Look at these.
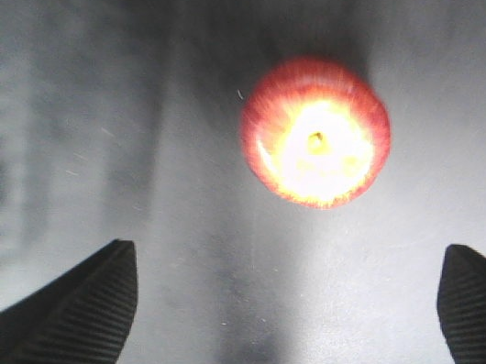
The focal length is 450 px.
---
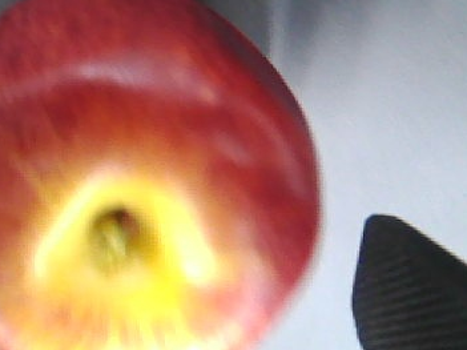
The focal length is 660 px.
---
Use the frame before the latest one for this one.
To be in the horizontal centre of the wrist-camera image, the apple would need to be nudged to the left.
